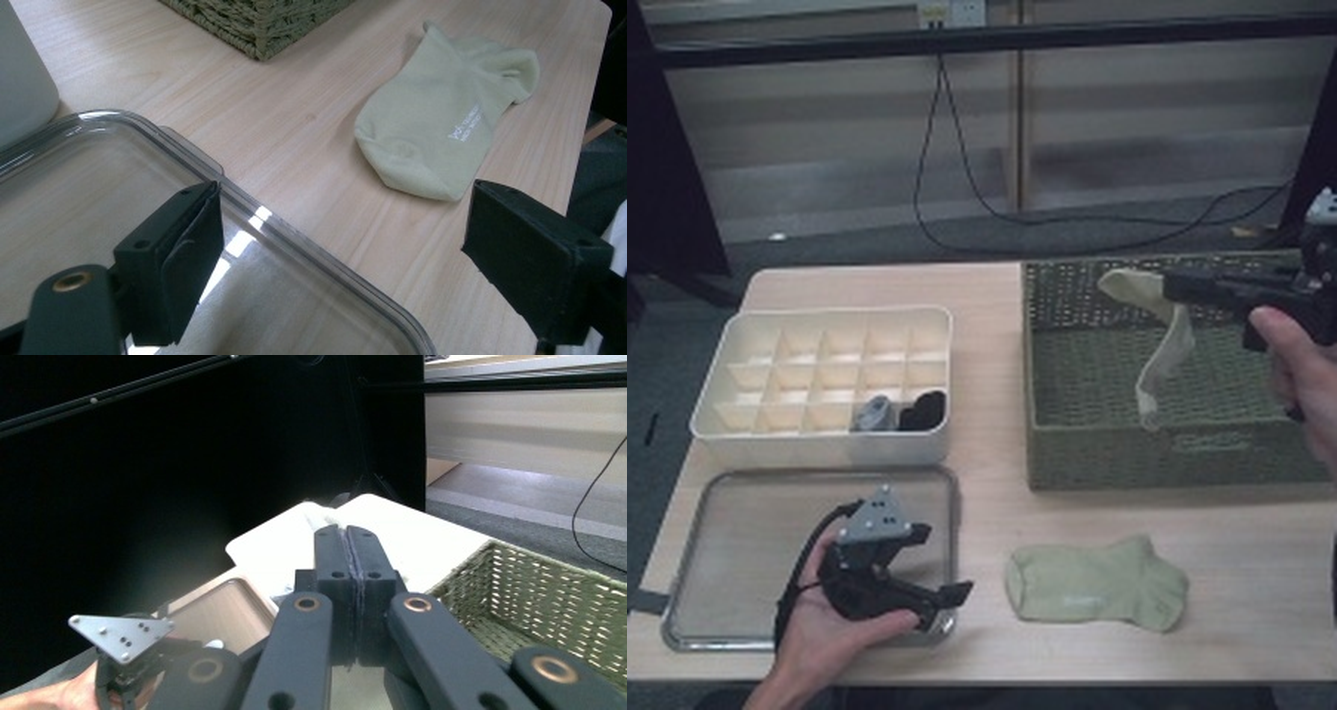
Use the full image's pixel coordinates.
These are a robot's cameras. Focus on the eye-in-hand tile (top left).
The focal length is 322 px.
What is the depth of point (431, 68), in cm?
23.5
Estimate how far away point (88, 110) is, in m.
0.165
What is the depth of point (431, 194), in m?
0.168
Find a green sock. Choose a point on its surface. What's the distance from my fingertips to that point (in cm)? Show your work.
Where the fingertips would meet: pixel (341, 199), depth ≈ 11.4 cm
Green sock: pixel (444, 126), depth ≈ 20.3 cm
Forward = object depth - fingertip depth = 20.3 - 11.4 = 8.9 cm
Right of the fingertips ≈ 7.3 cm
Down from the fingertips ≈ -4.0 cm
Distance = sqrt(forward^2 + right^2 + down^2) = sqrt(8.9^2 + 7.3^2 + (-4.0)^2) = 12.2 cm
